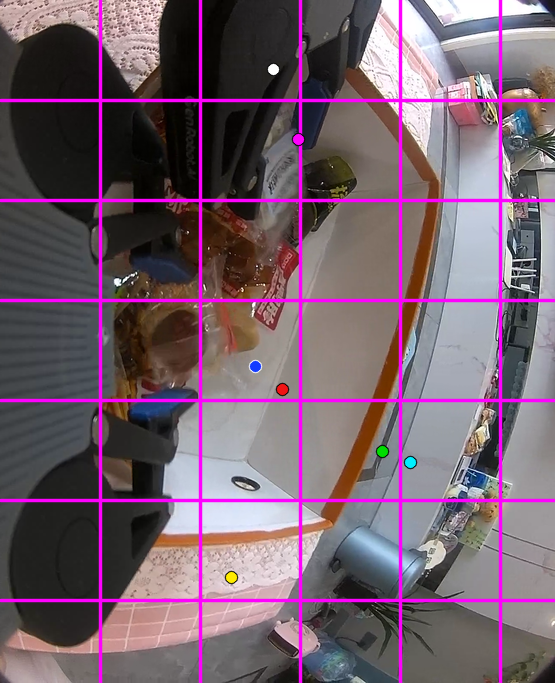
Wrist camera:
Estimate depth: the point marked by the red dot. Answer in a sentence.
Measured from the camera, the point marked by the red dot is 10.6 inches away.
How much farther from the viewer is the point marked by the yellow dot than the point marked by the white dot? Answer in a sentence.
The point marked by the yellow dot is more remote from the camera than the point marked by the white dot by 9.2 inches.
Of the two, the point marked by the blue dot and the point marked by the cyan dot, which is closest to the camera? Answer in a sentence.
Of the two, the point marked by the blue dot and the point marked by the cyan dot, the one nearest the camera is the point marked by the blue dot.
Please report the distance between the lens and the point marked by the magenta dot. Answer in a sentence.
The point marked by the magenta dot sits 6.6 inches from the camera.
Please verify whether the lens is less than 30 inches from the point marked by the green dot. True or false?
False
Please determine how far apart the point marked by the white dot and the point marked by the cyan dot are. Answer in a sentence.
Between the point marked by the white dot and the point marked by the cyan dot, the distance is 63.7 inches.
